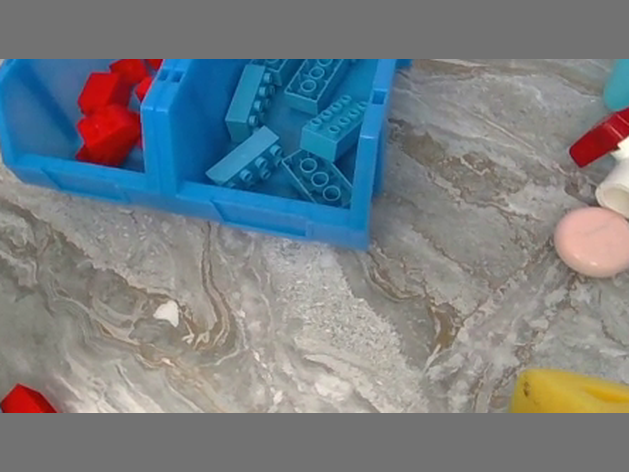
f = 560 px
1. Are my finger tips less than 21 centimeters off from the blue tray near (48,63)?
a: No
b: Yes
a
